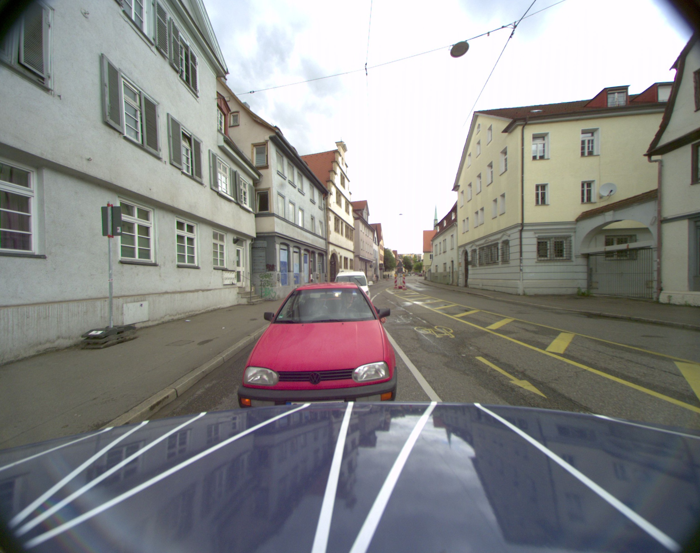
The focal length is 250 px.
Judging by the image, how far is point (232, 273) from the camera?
1163cm

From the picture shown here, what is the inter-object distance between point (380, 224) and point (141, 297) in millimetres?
59063

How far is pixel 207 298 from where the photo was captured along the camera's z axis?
31.3 feet

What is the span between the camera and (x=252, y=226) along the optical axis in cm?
1333

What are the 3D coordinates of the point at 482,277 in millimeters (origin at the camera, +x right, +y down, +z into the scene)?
(11344, -145, 21240)

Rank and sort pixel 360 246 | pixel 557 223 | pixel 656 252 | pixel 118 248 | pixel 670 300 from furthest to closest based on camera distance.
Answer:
pixel 360 246 > pixel 557 223 > pixel 656 252 > pixel 670 300 > pixel 118 248

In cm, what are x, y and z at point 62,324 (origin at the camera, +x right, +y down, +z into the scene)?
(-566, 89, 481)

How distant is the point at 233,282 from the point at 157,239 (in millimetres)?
4429

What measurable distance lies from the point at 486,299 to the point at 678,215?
819 centimetres

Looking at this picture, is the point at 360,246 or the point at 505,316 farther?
the point at 360,246

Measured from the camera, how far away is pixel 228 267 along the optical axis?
11.3 metres

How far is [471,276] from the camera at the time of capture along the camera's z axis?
23.7 m

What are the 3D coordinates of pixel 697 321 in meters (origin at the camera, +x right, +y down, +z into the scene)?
(10.80, 1.31, 7.67)

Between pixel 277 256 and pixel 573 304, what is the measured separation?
15.6m

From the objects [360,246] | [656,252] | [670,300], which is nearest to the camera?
[670,300]

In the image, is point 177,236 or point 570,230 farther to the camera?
point 570,230

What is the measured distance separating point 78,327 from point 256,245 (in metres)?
9.66

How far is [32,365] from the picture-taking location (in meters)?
4.33

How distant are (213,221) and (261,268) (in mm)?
4971

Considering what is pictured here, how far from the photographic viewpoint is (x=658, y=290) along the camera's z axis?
34.7ft

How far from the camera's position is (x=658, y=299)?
10.6 m

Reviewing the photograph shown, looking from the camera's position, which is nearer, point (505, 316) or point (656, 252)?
point (505, 316)

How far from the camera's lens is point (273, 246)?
14.2 m
